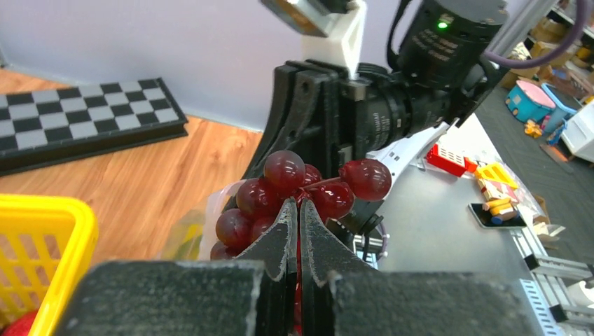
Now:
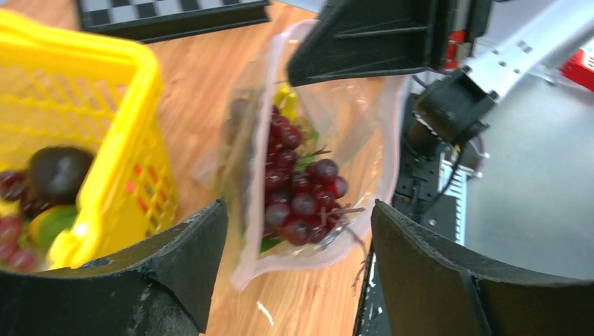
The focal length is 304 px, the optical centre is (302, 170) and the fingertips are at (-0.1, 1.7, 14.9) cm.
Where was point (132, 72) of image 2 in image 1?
[71, 225]
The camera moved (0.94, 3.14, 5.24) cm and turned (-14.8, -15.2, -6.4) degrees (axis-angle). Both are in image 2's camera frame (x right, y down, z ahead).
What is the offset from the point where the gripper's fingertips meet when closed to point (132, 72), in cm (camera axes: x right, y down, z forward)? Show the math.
Same point in image 1: (71, 225)
Lens distortion: small
With the camera's turn undone = (71, 225) rotated by (14.8, 15.2, 6.4) degrees = (180, 125)
Parallax in y = 125 − 72 = 53 px
Pixels from centre = 125 − 170 = -45 px
Depth = (focal length × move down − pixels from centre × move ahead) / parallax = (304 × 3.14 − (-45) × 5.24) / 53 = (954.56 − (-235.8)) / 53 = 1190.36 / 53 = 22.5 cm
Right of the camera ≈ -12.7 cm
Down from the camera ≈ -7.4 cm
From the fingertips = (right, down, depth) − fingertips = (-12.7, -7.4, 22.5) − (-0.1, 1.7, 14.9) = (-12.6, -9.1, 7.6) cm
Would closing now pinch that exact spot? no
